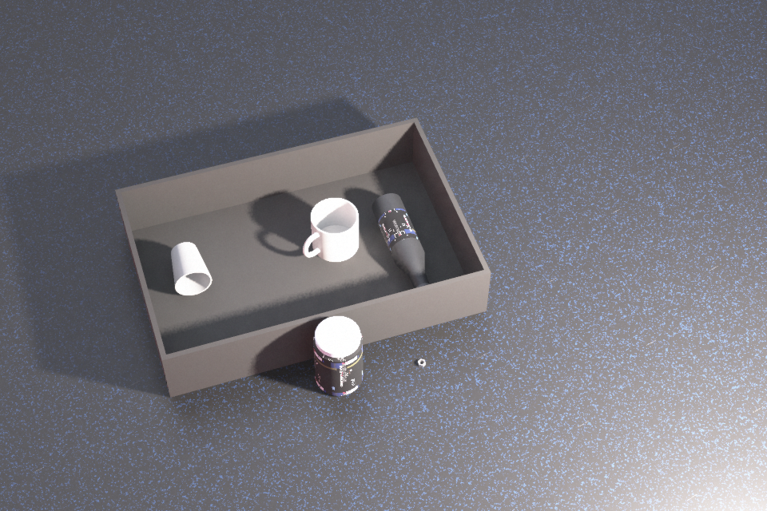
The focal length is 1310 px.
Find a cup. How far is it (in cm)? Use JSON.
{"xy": [189, 270], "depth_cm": 241.0}
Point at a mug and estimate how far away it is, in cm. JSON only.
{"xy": [333, 230], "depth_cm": 255.2}
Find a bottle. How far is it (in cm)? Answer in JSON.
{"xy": [400, 237], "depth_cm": 247.2}
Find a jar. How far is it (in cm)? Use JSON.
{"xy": [338, 355], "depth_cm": 222.8}
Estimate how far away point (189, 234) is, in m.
2.548
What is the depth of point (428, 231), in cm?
255.6
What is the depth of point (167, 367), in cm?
225.4
